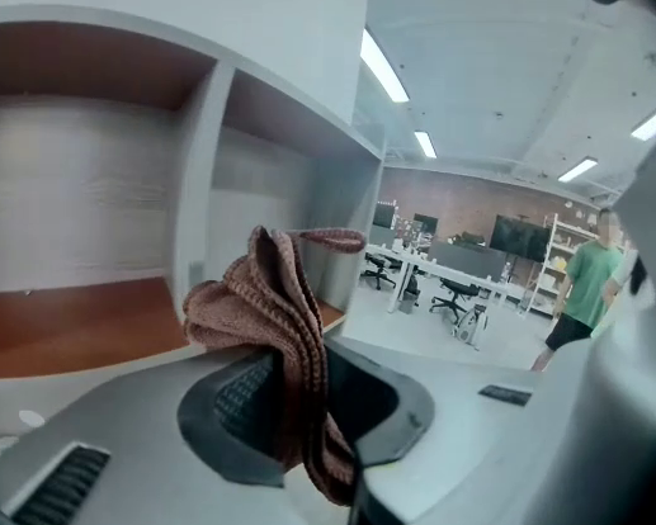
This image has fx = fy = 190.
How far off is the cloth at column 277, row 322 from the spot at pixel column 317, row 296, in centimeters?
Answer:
About 30.1 centimeters apart.
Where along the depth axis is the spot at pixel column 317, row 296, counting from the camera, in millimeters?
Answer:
Roughly 384 millimeters.
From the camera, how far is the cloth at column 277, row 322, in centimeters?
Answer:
Around 8.5 centimeters.
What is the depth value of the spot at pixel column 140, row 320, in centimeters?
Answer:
It's roughly 12.3 centimeters from the lens.
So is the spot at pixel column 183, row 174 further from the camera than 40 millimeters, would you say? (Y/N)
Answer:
Y
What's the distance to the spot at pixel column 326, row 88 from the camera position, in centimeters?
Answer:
That's 28.8 centimeters.
